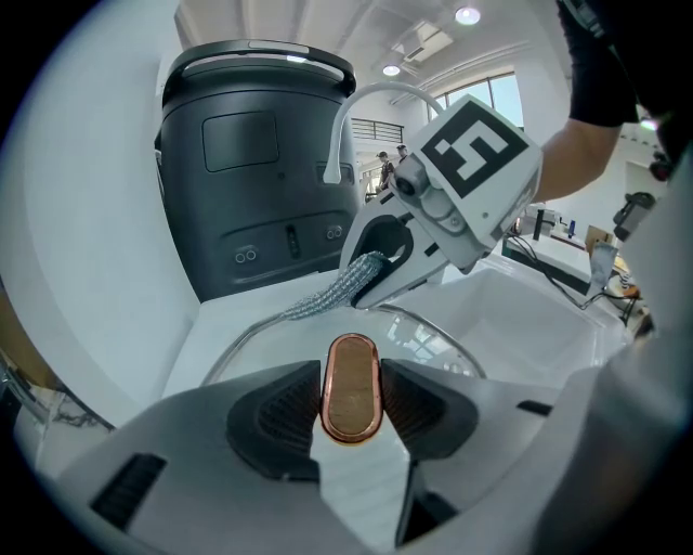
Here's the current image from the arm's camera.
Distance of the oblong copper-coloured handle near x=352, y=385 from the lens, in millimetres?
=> 94mm.
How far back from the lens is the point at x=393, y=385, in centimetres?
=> 7.9cm.
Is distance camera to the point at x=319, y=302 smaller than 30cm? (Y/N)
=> Y.
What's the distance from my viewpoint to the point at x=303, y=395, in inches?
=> 2.7in.
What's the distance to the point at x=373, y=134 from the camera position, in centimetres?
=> 414.0cm.
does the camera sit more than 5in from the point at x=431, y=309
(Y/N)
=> Y.
